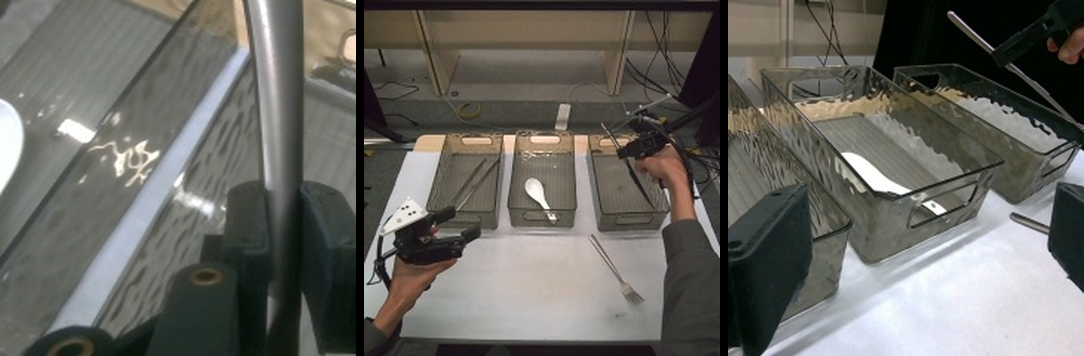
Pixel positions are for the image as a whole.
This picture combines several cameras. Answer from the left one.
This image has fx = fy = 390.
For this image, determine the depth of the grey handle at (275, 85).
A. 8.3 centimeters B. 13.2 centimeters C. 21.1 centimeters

A.

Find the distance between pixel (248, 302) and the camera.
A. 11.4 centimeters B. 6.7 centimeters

B.

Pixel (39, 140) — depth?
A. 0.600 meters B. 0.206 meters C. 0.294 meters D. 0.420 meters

C.

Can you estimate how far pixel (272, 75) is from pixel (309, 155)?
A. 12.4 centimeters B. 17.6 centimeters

B.

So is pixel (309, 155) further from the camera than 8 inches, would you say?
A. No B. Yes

B.

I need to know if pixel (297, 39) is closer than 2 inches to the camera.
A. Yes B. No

B.

